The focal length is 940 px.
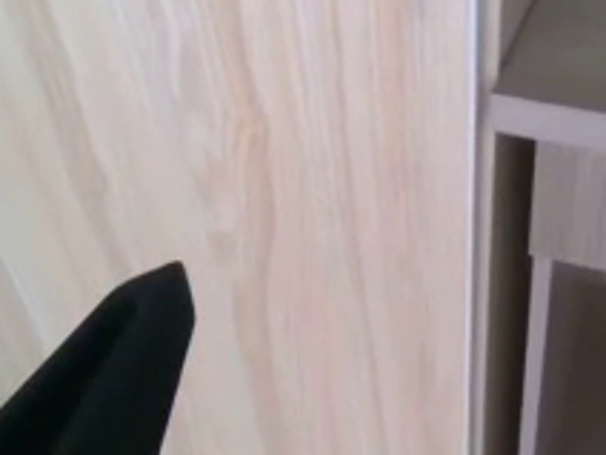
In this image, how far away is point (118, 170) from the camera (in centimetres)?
75.5

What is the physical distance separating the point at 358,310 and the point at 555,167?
0.22 m

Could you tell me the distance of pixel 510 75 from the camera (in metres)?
0.60

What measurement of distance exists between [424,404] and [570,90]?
0.34 metres

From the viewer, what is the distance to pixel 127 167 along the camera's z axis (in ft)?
2.46

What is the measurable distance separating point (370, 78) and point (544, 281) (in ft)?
0.70

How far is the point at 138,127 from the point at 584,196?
323 millimetres

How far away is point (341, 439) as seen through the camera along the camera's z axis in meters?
0.90

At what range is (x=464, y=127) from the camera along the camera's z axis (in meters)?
0.60

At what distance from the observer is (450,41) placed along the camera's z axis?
0.57 m

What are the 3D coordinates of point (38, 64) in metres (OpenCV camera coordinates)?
(-0.181, -0.111, 0.712)

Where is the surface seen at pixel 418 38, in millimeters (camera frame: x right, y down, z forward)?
(71, -112, 576)

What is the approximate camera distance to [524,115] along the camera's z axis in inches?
22.89

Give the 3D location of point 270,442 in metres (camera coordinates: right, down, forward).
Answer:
(-0.031, 0.218, 0.948)

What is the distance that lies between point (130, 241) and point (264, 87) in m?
0.23

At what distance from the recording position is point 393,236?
69.2 centimetres

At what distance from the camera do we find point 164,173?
0.74m
